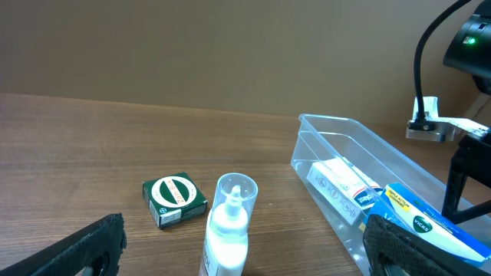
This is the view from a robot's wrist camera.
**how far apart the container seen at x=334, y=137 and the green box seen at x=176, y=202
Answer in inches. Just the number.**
12.8

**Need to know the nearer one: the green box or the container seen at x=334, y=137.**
green box

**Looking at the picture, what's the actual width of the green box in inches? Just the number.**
2.5

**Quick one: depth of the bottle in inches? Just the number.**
7.1

